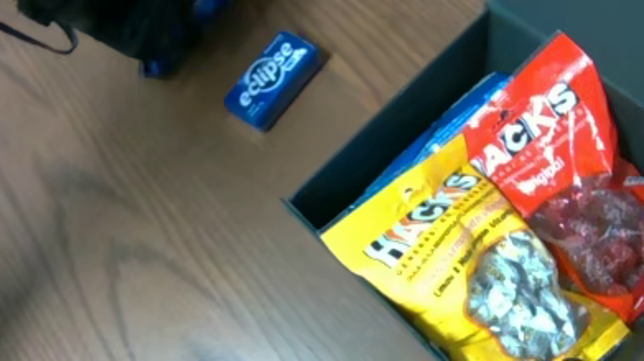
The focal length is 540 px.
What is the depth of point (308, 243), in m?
0.391
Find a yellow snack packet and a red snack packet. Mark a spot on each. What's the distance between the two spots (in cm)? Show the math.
Yellow snack packet: at (438, 241), depth ≈ 29.3 cm
Red snack packet: at (625, 225), depth ≈ 29.7 cm
Offset across the image ≈ 10.5 cm
Depth offset = 29.7 - 29.3 = 0.4 cm
Straight-line distance = √(offset across the image² + depth offset²) = √(10.5² + 0.4²) = 10.5 cm
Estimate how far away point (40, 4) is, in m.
0.328
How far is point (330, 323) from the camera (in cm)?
36.9
